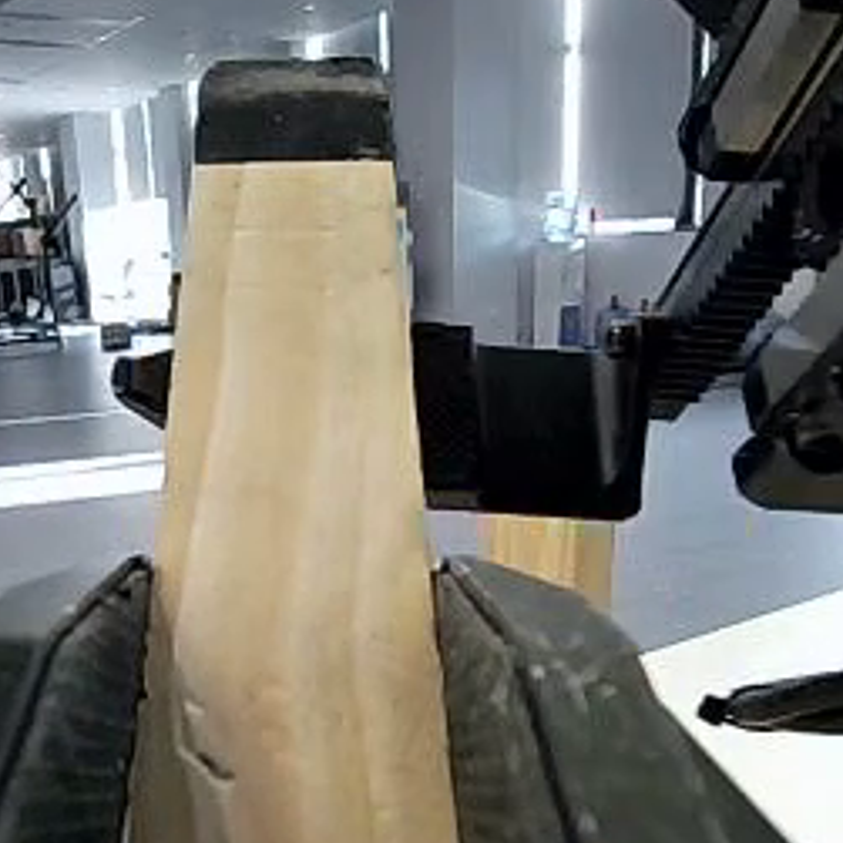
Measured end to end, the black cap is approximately 1.0 inches.
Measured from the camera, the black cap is 5.0 inches away.
